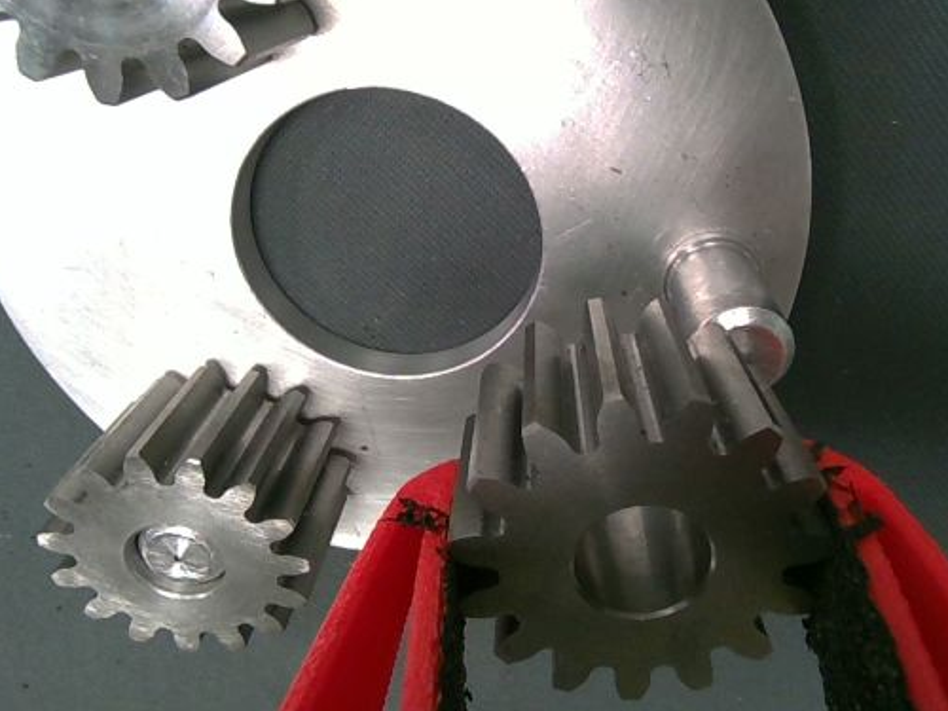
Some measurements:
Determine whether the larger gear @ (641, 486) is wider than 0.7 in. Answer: yes
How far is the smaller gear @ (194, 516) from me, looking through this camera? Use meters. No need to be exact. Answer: 0.11 m
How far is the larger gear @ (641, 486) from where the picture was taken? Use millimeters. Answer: 73 mm
